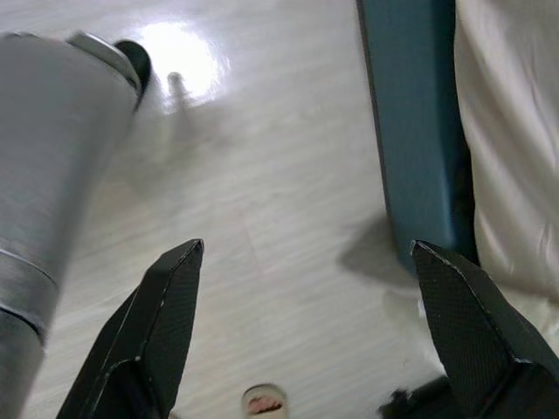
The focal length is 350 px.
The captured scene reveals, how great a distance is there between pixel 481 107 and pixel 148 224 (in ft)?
1.709

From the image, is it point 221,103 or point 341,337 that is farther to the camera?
point 341,337

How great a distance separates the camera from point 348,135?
0.662 meters

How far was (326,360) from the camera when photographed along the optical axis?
32.76 inches

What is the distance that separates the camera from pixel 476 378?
0.250 feet

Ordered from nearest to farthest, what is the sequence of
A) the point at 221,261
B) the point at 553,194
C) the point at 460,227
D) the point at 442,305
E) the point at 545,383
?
the point at 545,383
the point at 442,305
the point at 553,194
the point at 460,227
the point at 221,261

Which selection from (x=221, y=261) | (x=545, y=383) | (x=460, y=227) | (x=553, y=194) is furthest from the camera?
(x=221, y=261)

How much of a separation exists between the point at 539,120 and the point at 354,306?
1.962 ft

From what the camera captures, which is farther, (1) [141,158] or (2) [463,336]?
(1) [141,158]

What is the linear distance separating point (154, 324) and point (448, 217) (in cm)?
50.1

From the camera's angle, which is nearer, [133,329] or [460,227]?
[133,329]

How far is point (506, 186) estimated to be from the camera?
363 millimetres

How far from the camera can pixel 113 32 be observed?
0.522m

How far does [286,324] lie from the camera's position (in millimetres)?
779

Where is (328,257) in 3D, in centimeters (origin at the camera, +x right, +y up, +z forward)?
(10.3, -11.8, 75.0)

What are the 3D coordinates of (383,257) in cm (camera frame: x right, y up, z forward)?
(23.2, -12.2, 79.0)

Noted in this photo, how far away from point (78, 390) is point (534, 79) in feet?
1.240

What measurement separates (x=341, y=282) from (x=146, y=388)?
0.747 meters

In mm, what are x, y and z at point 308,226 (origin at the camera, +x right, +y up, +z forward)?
(57, -48, 709)

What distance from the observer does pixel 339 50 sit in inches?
24.15

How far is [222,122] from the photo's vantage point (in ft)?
1.973

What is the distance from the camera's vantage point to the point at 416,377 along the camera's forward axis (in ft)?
2.948

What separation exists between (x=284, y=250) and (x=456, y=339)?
2.069ft
